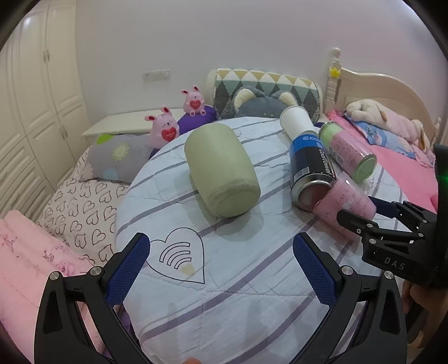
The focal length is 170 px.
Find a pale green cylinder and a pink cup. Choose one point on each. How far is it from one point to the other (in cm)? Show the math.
Pale green cylinder: at (221, 168), depth ≈ 17.5 cm
Pink cup: at (344, 193), depth ≈ 15.7 cm
Offset across the image ≈ 14.0 cm
Depth offset = 17.5 - 15.7 = 1.8 cm
Straight-line distance = √(offset across the image² + depth offset²) = √(14.0² + 1.8²) = 14.1 cm
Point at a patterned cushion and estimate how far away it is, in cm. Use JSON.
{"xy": [229, 81], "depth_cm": 90.1}
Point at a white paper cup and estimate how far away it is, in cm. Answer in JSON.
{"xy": [296, 121], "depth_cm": 30.7}
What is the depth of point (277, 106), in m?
0.798
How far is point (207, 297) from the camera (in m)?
0.129
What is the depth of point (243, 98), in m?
0.849
